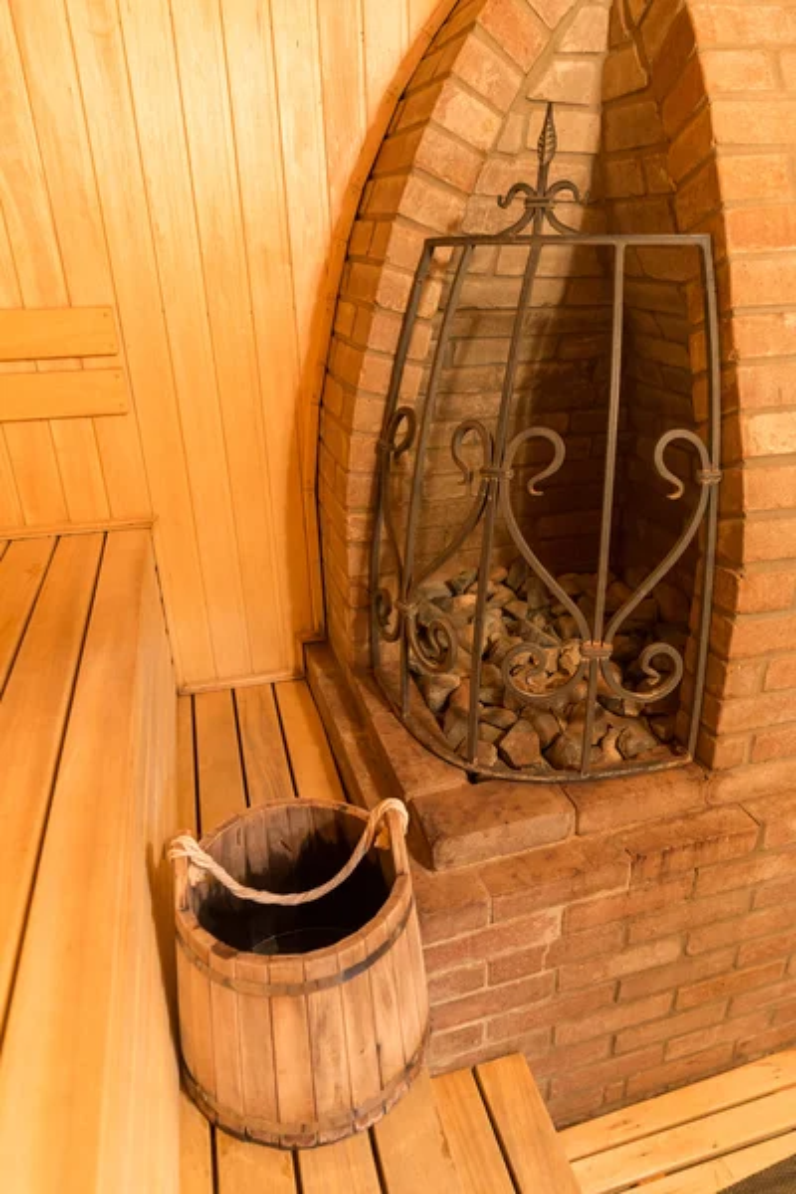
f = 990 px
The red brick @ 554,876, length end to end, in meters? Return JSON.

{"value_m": 0.23}

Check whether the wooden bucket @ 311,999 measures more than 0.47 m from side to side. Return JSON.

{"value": false}

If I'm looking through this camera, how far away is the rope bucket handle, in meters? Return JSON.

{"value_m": 1.41}

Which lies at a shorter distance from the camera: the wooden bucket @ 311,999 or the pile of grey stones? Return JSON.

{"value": "wooden bucket"}

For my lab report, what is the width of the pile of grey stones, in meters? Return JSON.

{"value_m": 0.47}

